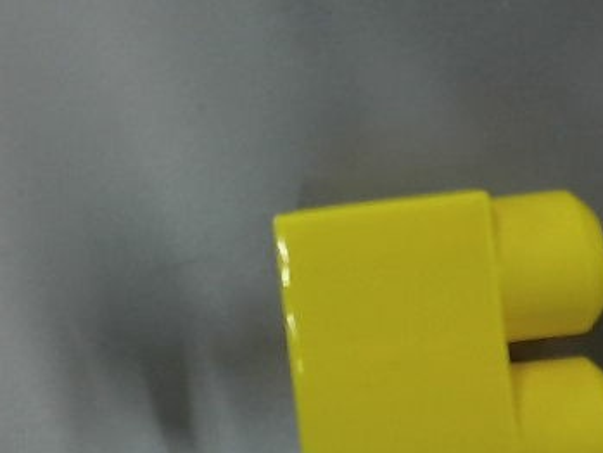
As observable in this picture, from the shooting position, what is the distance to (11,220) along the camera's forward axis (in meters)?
0.181

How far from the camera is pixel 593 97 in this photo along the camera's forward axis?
0.538 feet

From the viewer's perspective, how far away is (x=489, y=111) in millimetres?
167

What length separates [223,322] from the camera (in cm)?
17.6

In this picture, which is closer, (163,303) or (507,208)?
(507,208)

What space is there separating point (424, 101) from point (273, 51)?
3.4 cm

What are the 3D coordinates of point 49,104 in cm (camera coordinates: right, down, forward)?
(-5.5, -2.7, 17.8)

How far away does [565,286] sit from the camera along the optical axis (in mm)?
141

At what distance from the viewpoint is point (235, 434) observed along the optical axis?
17.7cm

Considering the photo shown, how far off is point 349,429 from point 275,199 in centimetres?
5.4

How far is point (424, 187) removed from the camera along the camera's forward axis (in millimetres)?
169

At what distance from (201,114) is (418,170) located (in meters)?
0.049

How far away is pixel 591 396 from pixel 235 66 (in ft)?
0.320

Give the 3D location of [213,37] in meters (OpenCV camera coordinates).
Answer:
(-0.019, -0.041, 0.173)

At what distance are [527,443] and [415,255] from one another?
38 millimetres

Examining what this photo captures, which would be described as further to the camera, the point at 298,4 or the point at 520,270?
the point at 298,4

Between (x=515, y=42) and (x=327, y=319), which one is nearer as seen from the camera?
(x=327, y=319)

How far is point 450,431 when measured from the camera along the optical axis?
0.140 metres

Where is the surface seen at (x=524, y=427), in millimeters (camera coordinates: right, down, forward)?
(39, 35, 140)

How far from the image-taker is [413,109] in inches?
6.64

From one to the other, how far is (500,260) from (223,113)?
0.069 m
